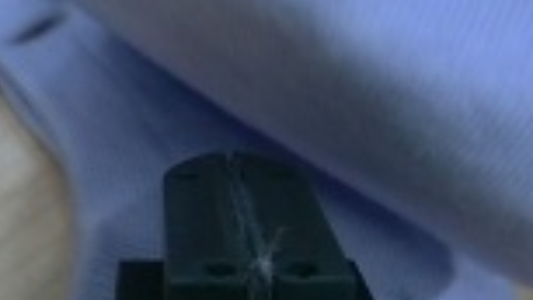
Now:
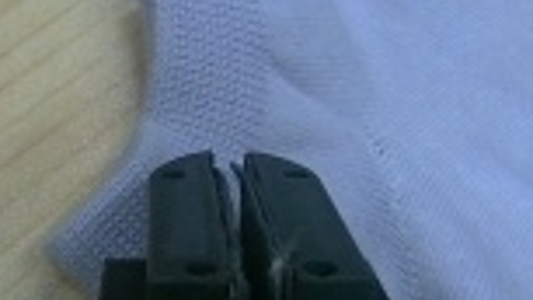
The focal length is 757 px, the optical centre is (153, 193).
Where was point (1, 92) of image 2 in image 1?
out of view
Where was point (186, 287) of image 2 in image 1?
on the gripper
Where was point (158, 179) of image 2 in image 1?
on the gripper
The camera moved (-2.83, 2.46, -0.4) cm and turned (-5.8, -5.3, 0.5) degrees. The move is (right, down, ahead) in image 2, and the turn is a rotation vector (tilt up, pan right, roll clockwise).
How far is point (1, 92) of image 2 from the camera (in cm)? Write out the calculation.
In image 1: out of view, so can't triangulate
Depth by eye: about 12.3 cm
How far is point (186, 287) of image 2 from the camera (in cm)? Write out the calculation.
In image 1: it moves with the camera, so can't triangulate
Depth by eye: about 7.2 cm
